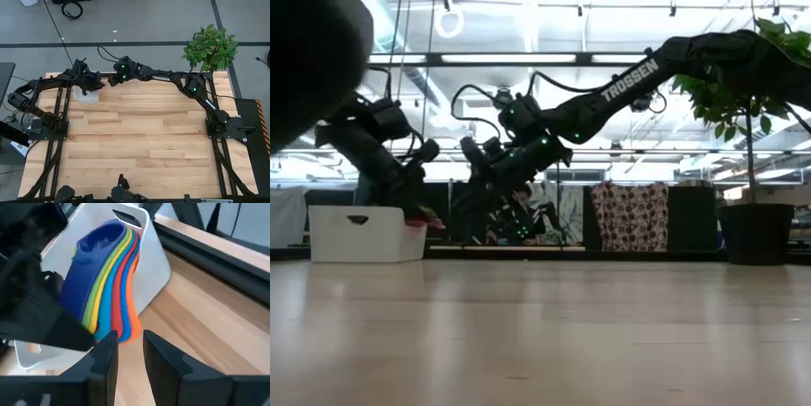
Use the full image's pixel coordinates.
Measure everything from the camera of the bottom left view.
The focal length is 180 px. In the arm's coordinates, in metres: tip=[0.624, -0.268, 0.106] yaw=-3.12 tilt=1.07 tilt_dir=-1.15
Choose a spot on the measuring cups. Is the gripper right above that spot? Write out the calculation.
Measuring cups: pixel (104, 287)
Spot straight below the gripper: (183, 367)
Offset right in the picture ≈ -0.024 m
Offset up in the picture ≈ 0.050 m
Picture right, in the arm's axes = (cos(yaw), sin(yaw)) = (cos(-3.12), sin(-3.12)) = (-1.000, -0.022)
Picture up, in the arm's axes = (-sin(yaw), cos(yaw)) = (0.022, -1.000)
Move = offset right × picture right + offset up × picture up = -0.024 × (-1.000, -0.022) + 0.050 × (0.022, -1.000) = (0.025, -0.049) m
Goal = tip + move = (0.624, -0.268) + (0.025, -0.049) = (0.649, -0.317) m
Length of the move = √(0.025² + (-0.049)²) = 0.055 m
Lined up (within 0.02 m)? 0.055 ≥ 0.02, so no
